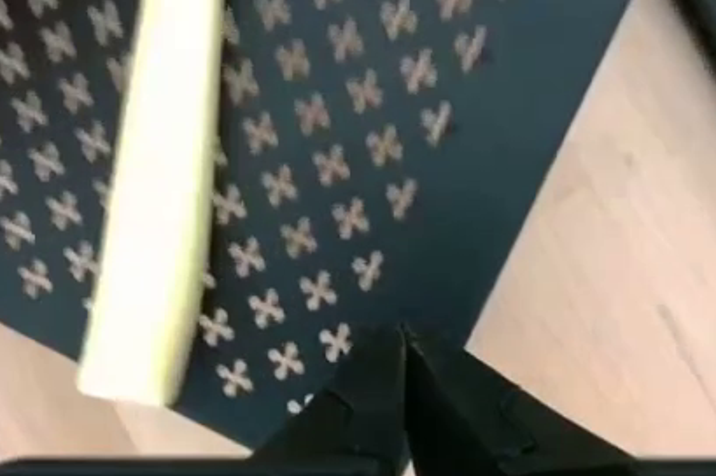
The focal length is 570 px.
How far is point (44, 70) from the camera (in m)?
0.116
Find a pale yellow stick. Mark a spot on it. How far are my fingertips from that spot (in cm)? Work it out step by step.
Where the fingertips would meet: pixel (396, 342), depth ≈ 10.9 cm
Pale yellow stick: pixel (151, 172), depth ≈ 11.3 cm
Forward = object depth - fingertip depth = 11.3 - 10.9 = 0.4 cm
Right of the fingertips ≈ -4.8 cm
Down from the fingertips ≈ -3.3 cm
Distance = sqrt(forward^2 + right^2 + down^2) = sqrt(0.4^2 + (-4.8)^2 + (-3.3)^2) = 5.8 cm
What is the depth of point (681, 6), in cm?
23.1
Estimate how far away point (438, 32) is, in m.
0.108
